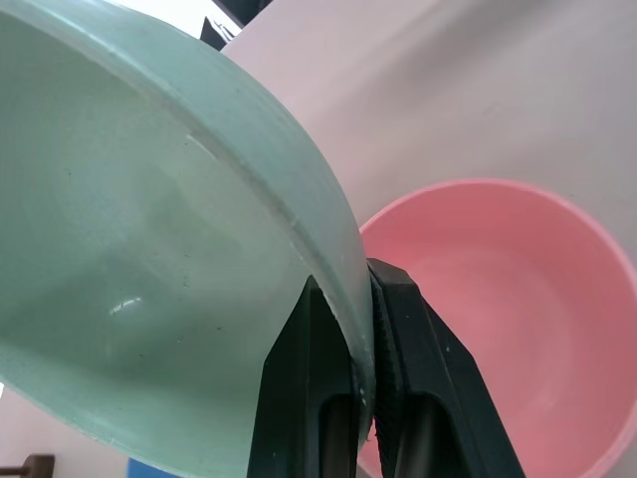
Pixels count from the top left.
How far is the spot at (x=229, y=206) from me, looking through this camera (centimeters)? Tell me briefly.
Seen from the camera, the spot at (x=229, y=206) lies at a depth of 12.3 cm.
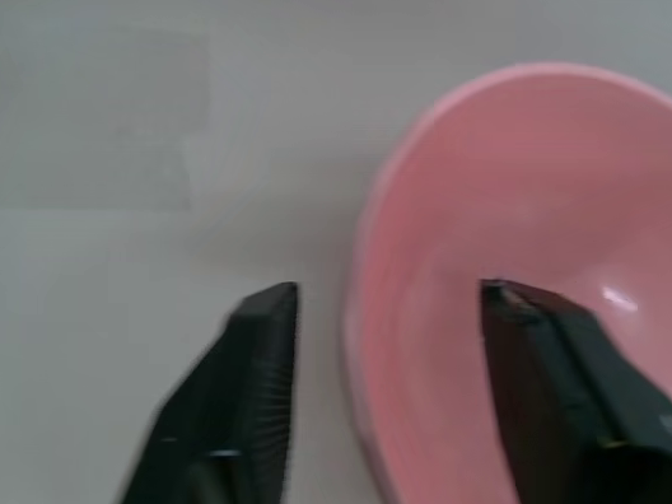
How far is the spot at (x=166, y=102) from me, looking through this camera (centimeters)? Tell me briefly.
Seen from the camera, the spot at (x=166, y=102) lies at a depth of 14.9 cm.
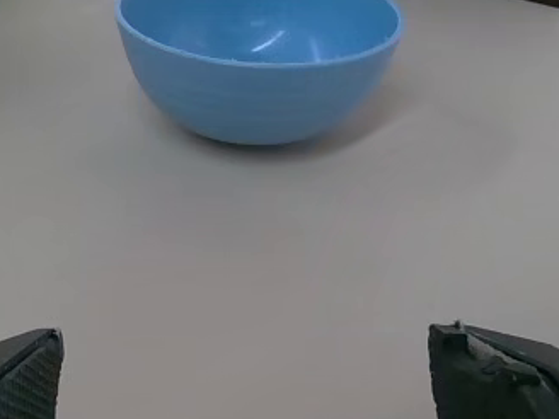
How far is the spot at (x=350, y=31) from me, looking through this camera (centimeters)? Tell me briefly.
Seen from the camera, the spot at (x=350, y=31) lies at a depth of 35.9 cm.
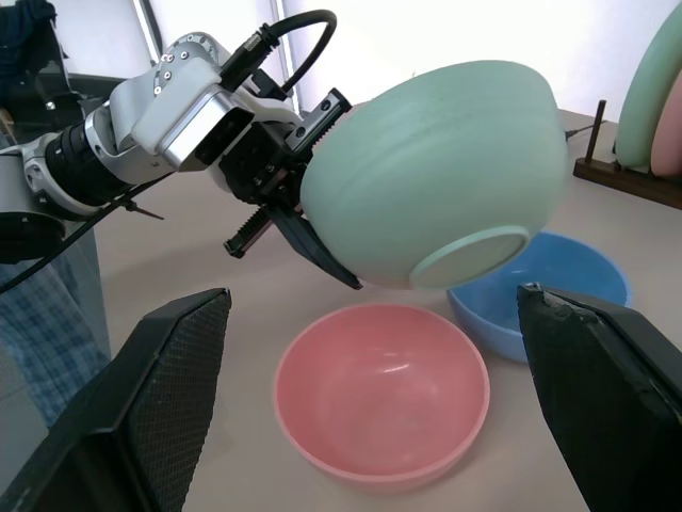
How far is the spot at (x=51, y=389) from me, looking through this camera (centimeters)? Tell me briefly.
Seen from the camera, the spot at (x=51, y=389) lies at a depth of 91.4 cm.
